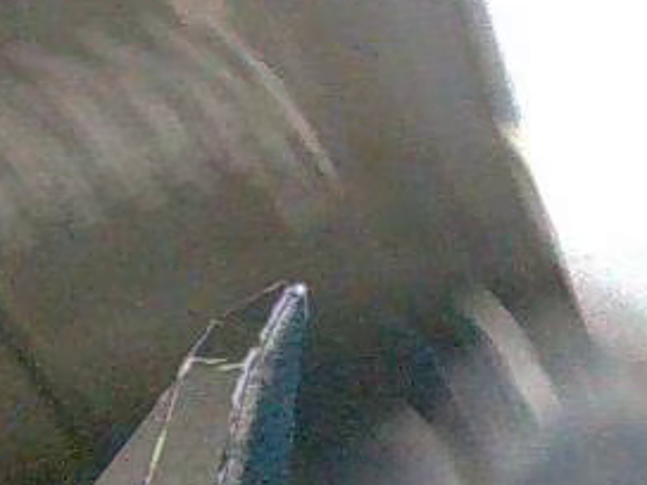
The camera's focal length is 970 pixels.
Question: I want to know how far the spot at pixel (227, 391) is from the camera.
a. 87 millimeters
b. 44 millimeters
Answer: a

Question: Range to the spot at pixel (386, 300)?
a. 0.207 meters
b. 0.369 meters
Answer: b

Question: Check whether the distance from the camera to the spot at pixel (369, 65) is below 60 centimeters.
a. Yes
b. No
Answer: a

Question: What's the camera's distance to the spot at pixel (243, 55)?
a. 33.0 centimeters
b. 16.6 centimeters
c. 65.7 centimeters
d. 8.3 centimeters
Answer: a

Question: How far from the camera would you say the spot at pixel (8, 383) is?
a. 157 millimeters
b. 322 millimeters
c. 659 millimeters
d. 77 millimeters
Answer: b

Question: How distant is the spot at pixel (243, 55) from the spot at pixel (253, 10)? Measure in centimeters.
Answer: 1.6 centimeters

